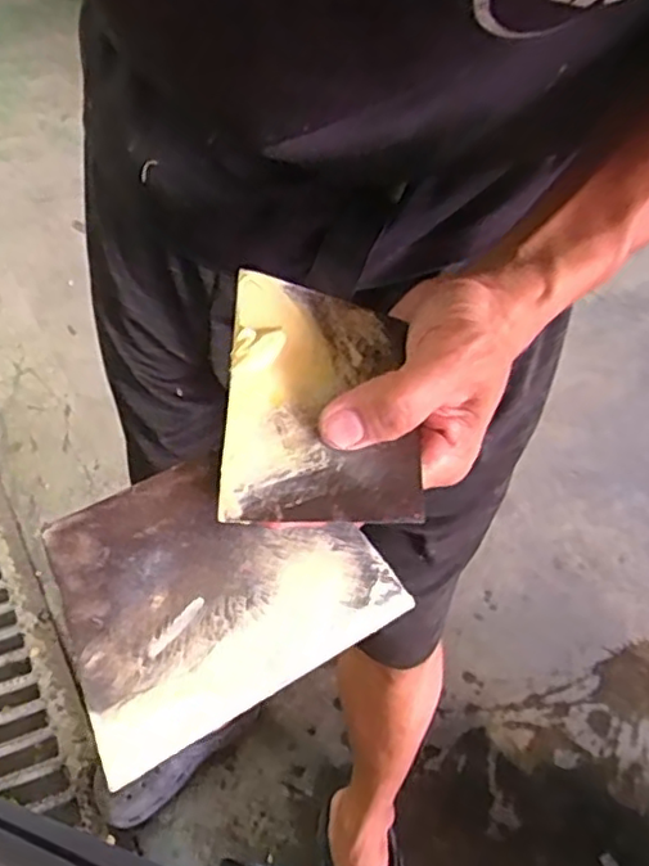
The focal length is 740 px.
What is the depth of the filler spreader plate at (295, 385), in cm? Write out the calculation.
Edges: (261, 272), (261, 523)
Actual size ≈ 10.7 cm
Size in the image = 523 - 272 = 251 px
Depth = focal length · actual size / size in the image = 740 · 10.7 / 251 = 31.5 cm
